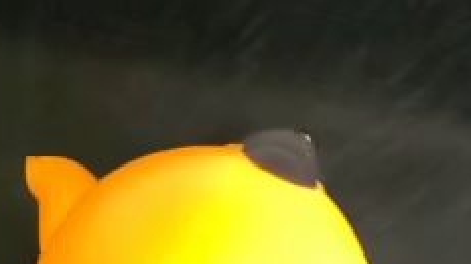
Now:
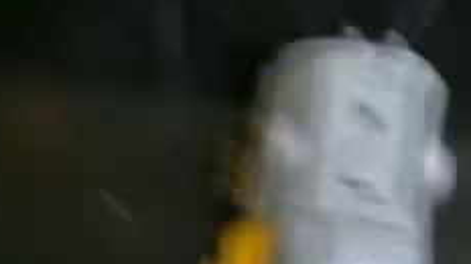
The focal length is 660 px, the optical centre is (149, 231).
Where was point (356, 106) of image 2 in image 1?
out of view
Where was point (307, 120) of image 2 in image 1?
out of view
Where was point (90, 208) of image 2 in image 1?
out of view
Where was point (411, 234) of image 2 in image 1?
out of view
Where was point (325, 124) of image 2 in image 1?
out of view
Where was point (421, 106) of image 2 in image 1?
out of view
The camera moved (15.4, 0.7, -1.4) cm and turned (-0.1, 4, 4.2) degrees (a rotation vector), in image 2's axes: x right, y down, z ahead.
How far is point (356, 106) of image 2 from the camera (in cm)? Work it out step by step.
Same point in image 1: out of view, so can't triangulate
Depth by eye ~ 18.0 cm
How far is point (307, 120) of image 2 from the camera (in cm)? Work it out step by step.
Same point in image 1: out of view, so can't triangulate
Depth by eye ~ 18.6 cm
